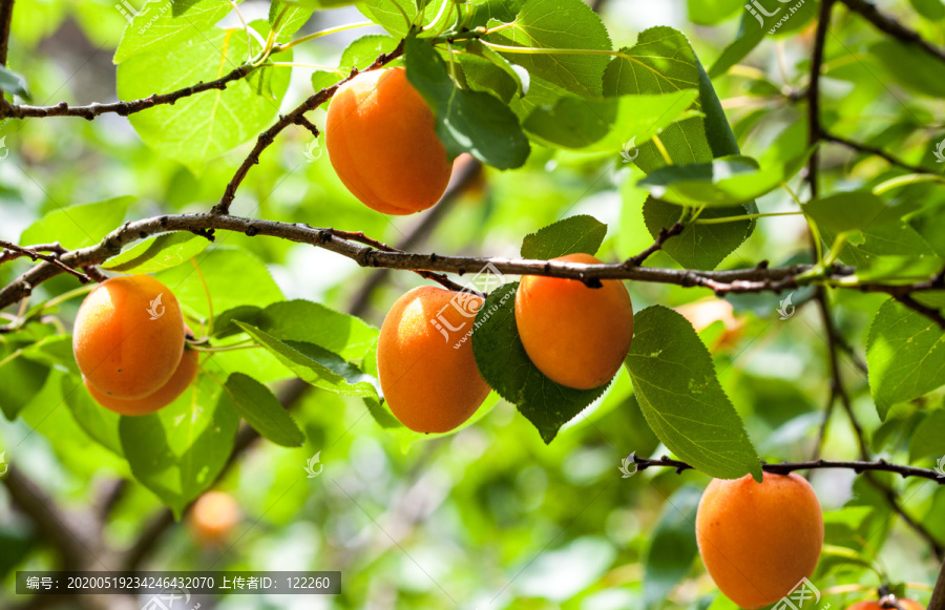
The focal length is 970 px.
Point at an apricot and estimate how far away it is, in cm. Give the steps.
Position in the image: (386, 143)
Edge pixels: (355, 77), (418, 211)
Apparent span = √((418 − 355)² + (211 − 77)²) = 148 px
Actual span ≈ 4.7 cm
Depth = focal length × actual span / apparent span = 970 × 4.7 / 148 = 30.8 cm
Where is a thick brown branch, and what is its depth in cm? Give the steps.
Position in the image: (293, 120)
Edge pixels: (211, 210), (402, 42)
Apparent span = √((402 − 211)² + (210 − 42)²) = 254 px
Actual span ≈ 8.4 cm
Depth = focal length × actual span / apparent span = 970 × 8.4 / 254 = 32.1 cm
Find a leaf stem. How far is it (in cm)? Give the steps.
Position in the image: (746, 217)
Edge pixels: (695, 222), (802, 212)
Apparent span = √((802 − 695)² + (222 − 212)²) = 107 px
Actual span ≈ 3.1 cm
Depth = focal length × actual span / apparent span = 970 × 3.1 / 107 = 28.1 cm
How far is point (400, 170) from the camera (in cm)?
30.4
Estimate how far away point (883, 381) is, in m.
0.332
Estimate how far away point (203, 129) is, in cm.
38.8
